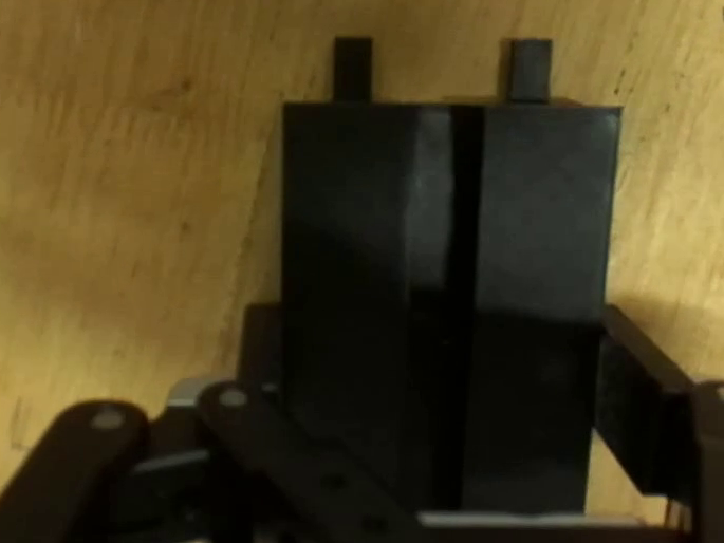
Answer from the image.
Depth to the point at 277,368, please. [m] Digits only.
Answer: 0.131
Depth to the point at 37,278, please. [m] Digits only.
Answer: 0.157
Depth to the point at 58,282, please. [m] Digits only.
Answer: 0.158
Depth to the point at 113,22, please. [m] Digits only.
Answer: 0.147
Depth to the point at 70,130, please. [m] Digits only.
Answer: 0.151
Depth to the point at 594,42, please. [m] Digits only.
Answer: 0.161
